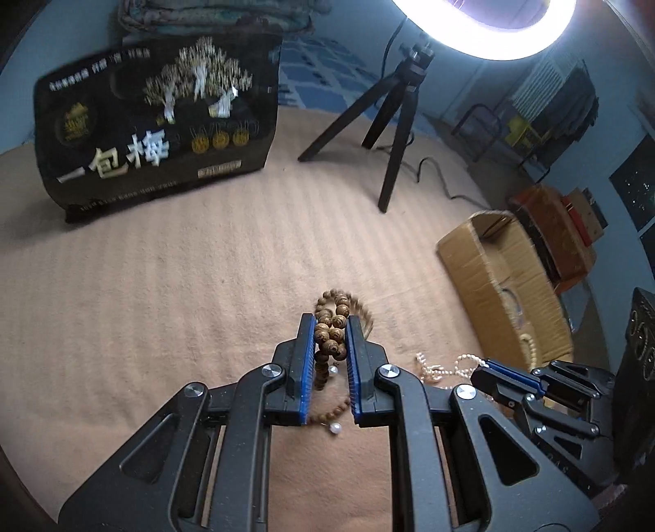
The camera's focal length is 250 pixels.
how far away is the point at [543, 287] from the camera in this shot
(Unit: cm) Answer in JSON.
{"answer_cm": 28.7}
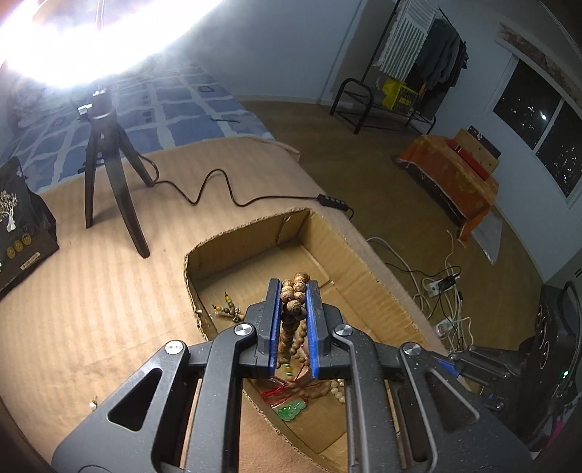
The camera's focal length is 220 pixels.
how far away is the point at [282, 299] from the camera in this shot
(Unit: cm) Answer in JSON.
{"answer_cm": 11.2}
